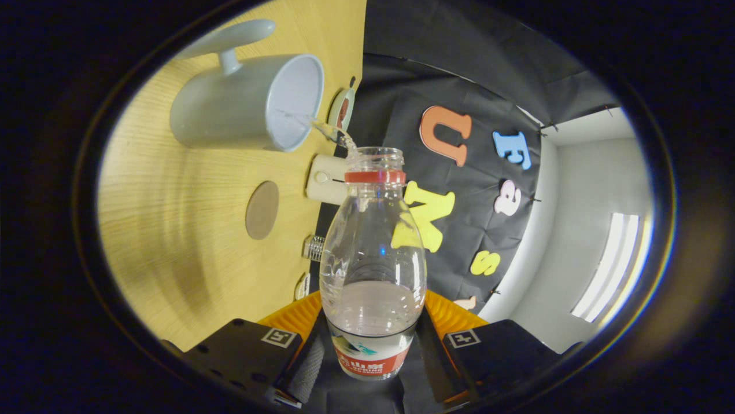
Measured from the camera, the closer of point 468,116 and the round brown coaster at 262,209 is the round brown coaster at 262,209.
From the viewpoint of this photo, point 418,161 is 0.844m away.
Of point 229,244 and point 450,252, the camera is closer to point 229,244.
